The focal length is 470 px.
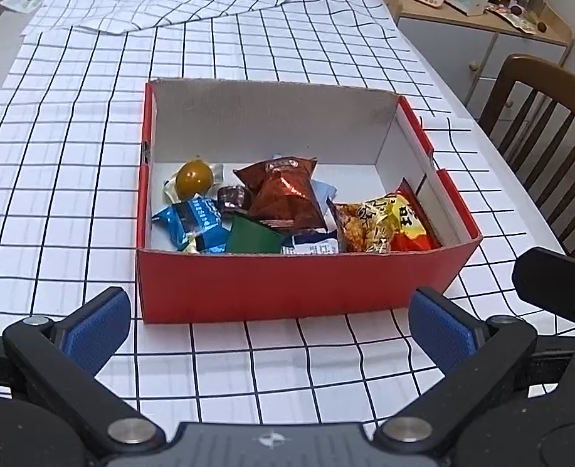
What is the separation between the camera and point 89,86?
0.578 meters

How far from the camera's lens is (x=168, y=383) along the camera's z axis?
35.7 centimetres

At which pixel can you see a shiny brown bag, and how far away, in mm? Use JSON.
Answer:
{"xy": [285, 194], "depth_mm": 435}

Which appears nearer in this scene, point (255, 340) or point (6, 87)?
point (255, 340)

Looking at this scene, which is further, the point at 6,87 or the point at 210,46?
the point at 210,46

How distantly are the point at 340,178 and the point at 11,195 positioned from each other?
37.2 centimetres

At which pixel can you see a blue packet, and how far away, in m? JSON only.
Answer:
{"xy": [192, 218], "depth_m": 0.422}

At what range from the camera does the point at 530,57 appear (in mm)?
901

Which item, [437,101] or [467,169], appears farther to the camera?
[437,101]

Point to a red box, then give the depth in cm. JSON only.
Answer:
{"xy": [300, 283], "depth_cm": 36.3}

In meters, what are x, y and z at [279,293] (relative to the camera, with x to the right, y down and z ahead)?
(-0.006, 0.047, 0.371)

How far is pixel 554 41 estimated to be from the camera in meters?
1.041

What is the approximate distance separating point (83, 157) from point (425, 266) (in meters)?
0.381

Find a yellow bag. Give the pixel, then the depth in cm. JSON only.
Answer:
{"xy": [379, 223], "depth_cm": 42.9}

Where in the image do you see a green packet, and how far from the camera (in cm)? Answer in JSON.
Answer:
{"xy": [253, 236], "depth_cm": 41.5}

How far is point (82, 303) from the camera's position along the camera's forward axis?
1.257ft

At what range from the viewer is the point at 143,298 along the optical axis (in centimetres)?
35.0

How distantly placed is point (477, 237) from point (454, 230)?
0.035 m

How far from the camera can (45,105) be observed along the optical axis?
1.759 feet

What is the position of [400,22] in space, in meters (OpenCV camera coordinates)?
(0.244, -0.438, 0.900)

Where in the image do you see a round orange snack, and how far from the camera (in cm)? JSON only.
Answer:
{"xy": [192, 177], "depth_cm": 46.5}

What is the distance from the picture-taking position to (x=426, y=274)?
1.277ft

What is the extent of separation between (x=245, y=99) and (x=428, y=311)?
0.388 m
